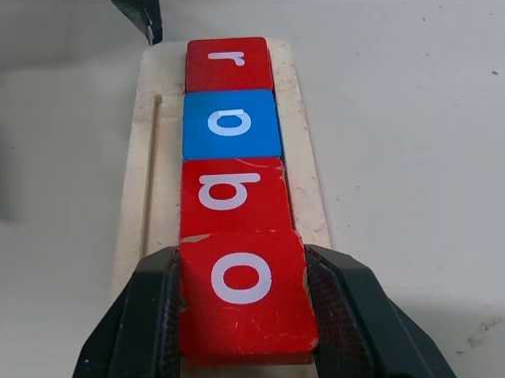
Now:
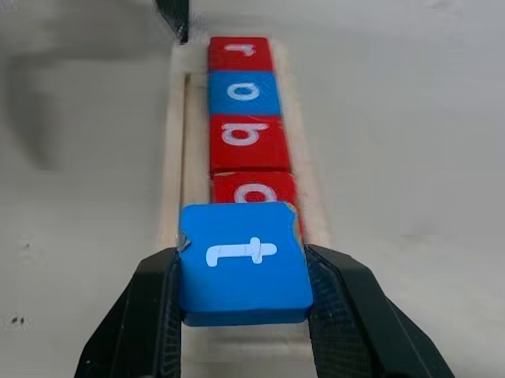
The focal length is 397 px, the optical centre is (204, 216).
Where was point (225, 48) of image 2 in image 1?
[207, 57]
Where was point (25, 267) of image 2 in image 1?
out of view
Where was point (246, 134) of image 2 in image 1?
[231, 191]
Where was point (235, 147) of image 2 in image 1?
[216, 213]
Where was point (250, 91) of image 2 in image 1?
[239, 121]
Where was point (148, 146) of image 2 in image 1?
[103, 205]
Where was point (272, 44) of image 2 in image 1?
[270, 46]
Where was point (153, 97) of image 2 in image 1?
[114, 130]
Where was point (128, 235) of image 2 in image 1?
[67, 349]
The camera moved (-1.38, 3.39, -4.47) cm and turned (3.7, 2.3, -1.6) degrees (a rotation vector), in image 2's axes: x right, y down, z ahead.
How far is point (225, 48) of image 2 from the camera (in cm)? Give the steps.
Match in image 1: (207, 57)
Lens distortion: small
Without the rotation = (207, 57) rotated by (-3.7, -2.3, 1.6) degrees = (195, 86)
Disparity in y = 86 - 48 = 38 px
Pixels from centre = 86 - 216 = -130 px
Depth = (focal length × move down - pixels from centre × move ahead) / disparity = (397 × 3.39 - (-130) × (-4.47)) / 38 = (1345.83 - 581.1) / 38 = 764.73 / 38 = 20.1 cm
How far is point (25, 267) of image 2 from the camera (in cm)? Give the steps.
Match in image 1: out of view, so can't triangulate
Estimated depth ≈ 13.6 cm
